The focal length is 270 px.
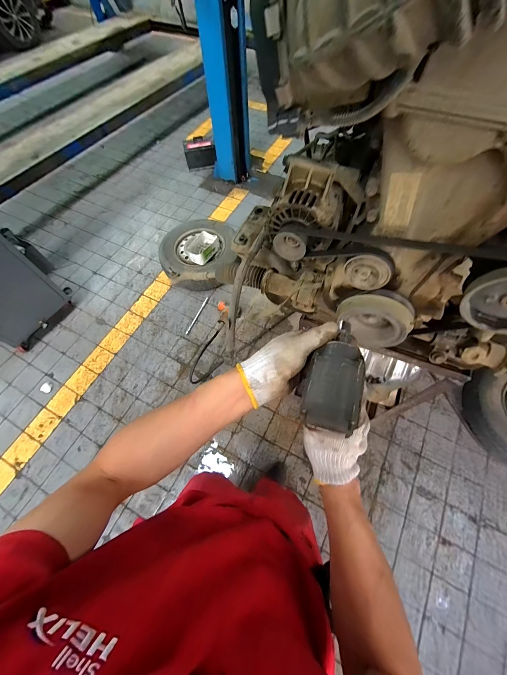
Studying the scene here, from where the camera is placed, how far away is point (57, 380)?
5.544 feet

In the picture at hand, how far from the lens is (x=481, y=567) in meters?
1.188

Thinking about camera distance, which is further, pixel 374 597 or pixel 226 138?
pixel 226 138

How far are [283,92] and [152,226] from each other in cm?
236.1

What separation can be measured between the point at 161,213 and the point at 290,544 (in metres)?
2.589

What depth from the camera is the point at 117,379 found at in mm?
1680

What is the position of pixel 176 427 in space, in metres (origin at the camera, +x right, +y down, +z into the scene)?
(-0.104, 0.121, 0.358)

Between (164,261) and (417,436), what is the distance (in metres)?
1.934

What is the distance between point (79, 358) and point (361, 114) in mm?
1979

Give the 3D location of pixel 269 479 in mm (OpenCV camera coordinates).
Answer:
(83, 719, 1342)

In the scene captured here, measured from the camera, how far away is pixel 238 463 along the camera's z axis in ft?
4.699

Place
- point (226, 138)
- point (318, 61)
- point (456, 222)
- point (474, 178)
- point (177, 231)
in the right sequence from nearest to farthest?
point (318, 61), point (474, 178), point (456, 222), point (177, 231), point (226, 138)

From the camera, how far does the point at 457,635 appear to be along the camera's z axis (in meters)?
1.089

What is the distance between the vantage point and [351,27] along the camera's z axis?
0.472ft

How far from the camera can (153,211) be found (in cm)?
238.7

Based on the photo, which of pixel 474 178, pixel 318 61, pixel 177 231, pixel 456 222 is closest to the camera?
pixel 318 61

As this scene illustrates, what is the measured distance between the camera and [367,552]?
33.9 cm

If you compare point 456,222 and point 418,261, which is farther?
point 418,261

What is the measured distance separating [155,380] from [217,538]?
4.664ft

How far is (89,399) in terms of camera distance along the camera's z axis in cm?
162.7

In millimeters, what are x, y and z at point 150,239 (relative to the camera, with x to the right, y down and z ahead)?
(-874, -831, 2248)

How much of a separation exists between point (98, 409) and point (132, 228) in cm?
153.8

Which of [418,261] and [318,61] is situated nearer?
[318,61]
